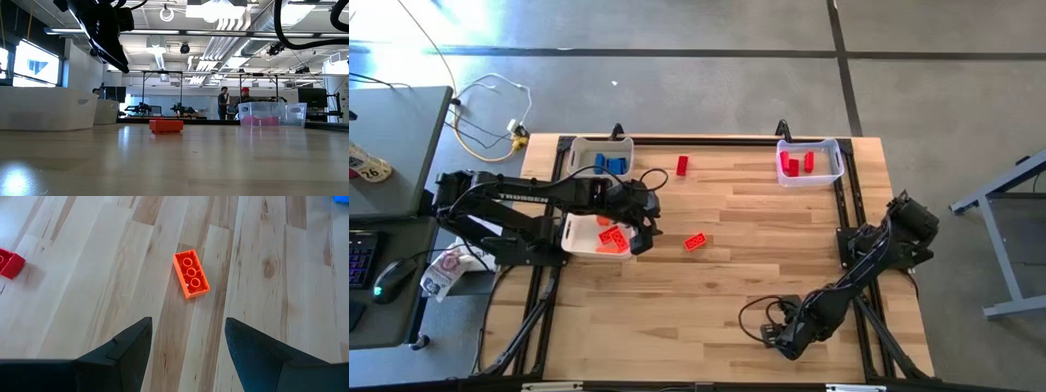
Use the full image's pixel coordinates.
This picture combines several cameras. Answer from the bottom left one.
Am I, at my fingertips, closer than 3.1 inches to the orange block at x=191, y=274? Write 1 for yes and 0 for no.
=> 0
